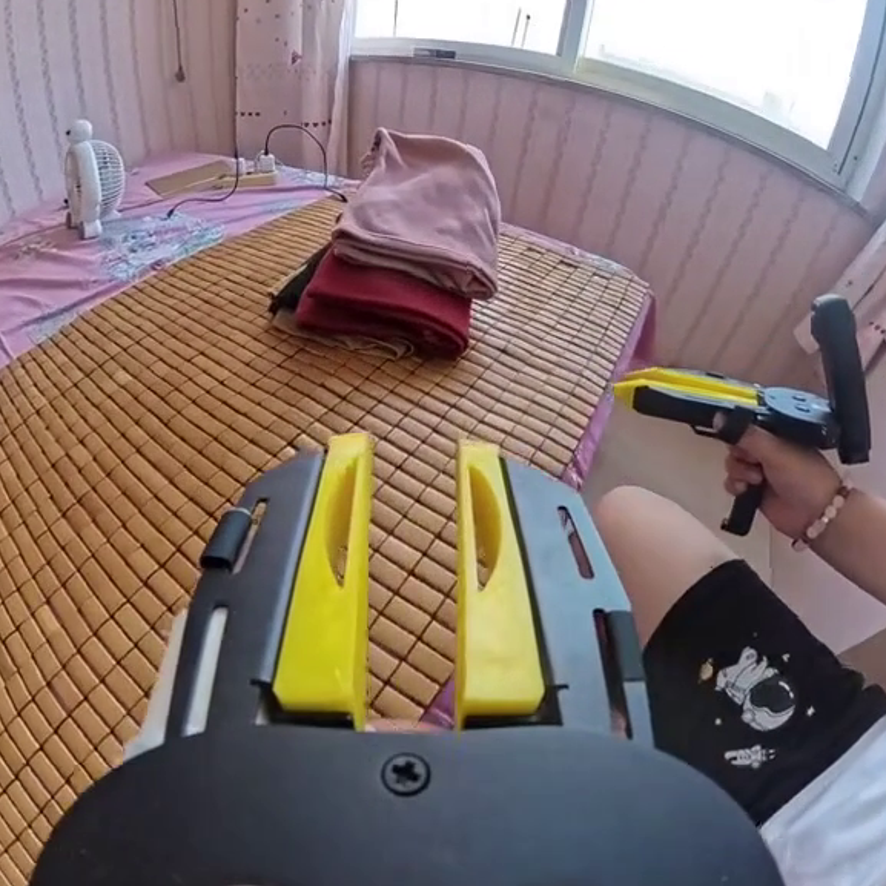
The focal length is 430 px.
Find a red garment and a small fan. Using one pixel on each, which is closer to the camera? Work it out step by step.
Red garment: pixel (343, 295), depth: about 73.4 cm
Small fan: pixel (92, 168), depth: about 100.8 cm
Depths: 73.4 < 100.8
Answer: red garment
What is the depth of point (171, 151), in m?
1.928
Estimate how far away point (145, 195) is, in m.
1.408
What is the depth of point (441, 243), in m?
0.767
